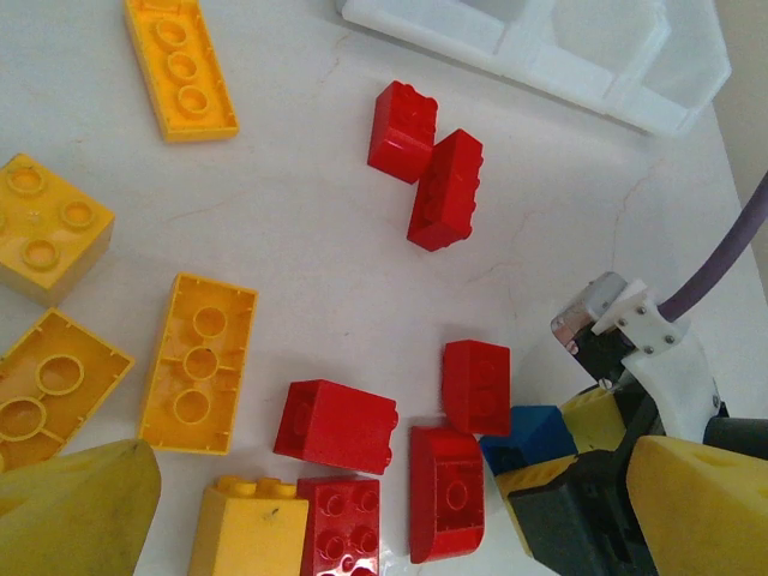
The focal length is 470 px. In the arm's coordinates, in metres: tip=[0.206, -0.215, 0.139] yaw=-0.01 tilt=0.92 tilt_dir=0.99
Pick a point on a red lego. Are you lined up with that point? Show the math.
Red lego: pixel (334, 425)
Spot straight below the gripper: (234, 446)
Error right in the image ≈ 0.037 m
Error up in the image ≈ 0.006 m
Image right, in the arm's axes = (cos(yaw), sin(yaw)) = (cos(-0.01), sin(-0.01)) = (1.000, -0.010)
Image up, in the arm's axes = (-sin(yaw), cos(yaw)) = (0.010, 1.000)
Move = error right * image right + error up * image up = 0.037 * (1.000, -0.010) + 0.006 * (0.010, 1.000) = (0.037, 0.006) m
Target = tip + move = (0.206, -0.215) + (0.037, 0.006) = (0.243, -0.209) m
Distance to move = sqrt(0.037^2 + 0.006^2) = 0.037 m
Lined up (within 0.02 m)? 0.037 >= 0.02, so no
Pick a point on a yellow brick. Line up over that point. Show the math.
Yellow brick: pixel (54, 228)
Spot straight below the gripper: (234, 446)
Error right in the image ≈ -0.066 m
Error up in the image ≈ 0.065 m
Image right, in the arm's axes = (cos(yaw), sin(yaw)) = (cos(-0.01), sin(-0.01)) = (1.000, -0.010)
Image up, in the arm's axes = (-sin(yaw), cos(yaw)) = (0.010, 1.000)
Move = error right * image right + error up * image up = -0.066 * (1.000, -0.010) + 0.065 * (0.010, 1.000) = (-0.065, 0.066) m
Target = tip + move = (0.206, -0.215) + (-0.065, 0.066) = (0.141, -0.149) m
Distance to move = sqrt((-0.065)^2 + 0.066^2) = 0.093 m
Lined up before the move (within 0.02 m)? 0.093 >= 0.02, so no
